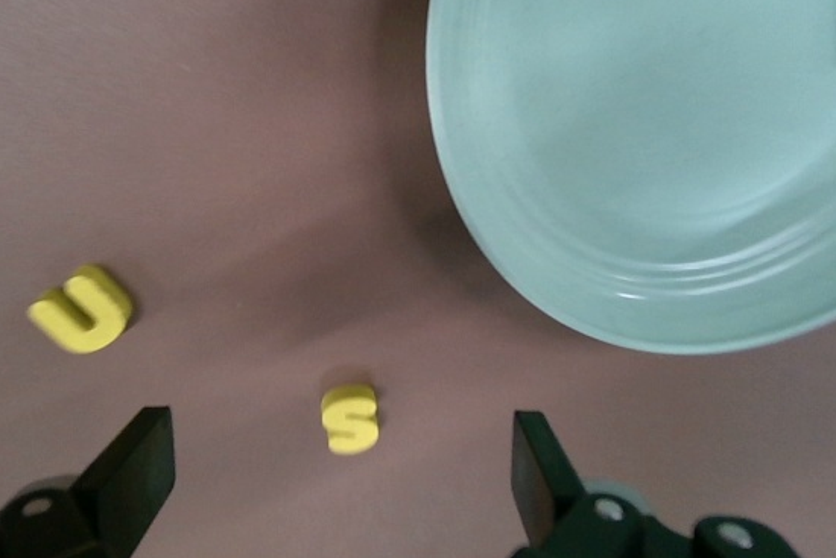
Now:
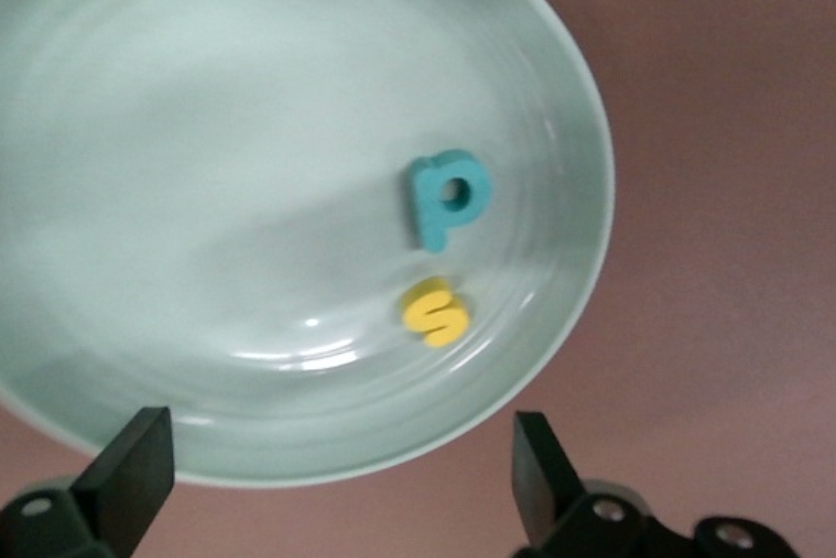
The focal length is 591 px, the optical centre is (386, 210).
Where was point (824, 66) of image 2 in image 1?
out of view
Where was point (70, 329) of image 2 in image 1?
[512, 178]
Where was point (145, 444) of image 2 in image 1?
on the gripper
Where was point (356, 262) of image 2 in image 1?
[790, 80]
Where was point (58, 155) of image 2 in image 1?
out of view
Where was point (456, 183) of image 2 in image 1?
out of view
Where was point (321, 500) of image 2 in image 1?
[698, 406]
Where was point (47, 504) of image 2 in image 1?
on the gripper
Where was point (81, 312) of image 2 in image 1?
[522, 159]
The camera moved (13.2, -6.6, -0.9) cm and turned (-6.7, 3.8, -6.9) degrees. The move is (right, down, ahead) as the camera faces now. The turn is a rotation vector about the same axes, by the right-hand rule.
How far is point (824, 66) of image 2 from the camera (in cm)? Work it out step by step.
Same point in image 1: out of view, so can't triangulate
Depth by eye ≈ 19.0 cm
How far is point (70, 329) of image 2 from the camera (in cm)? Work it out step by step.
Same point in image 1: (512, 178)
Lens distortion: small
Corrected for the turn = (512, 178) rotated by (6.7, -3.8, 6.9) degrees = (480, 122)
Disparity in x = 480 − 70 = 410 px
Pixels from centre = 480 − 386 = 94 px
Depth = (focal length × move right − pixels from centre × move ahead) / disparity = (591 × 13.2 − 94 × (-0.9)) / 410 = (7801.2 − (-84.6)) / 410 = 7885.8 / 410 = 19.2 cm
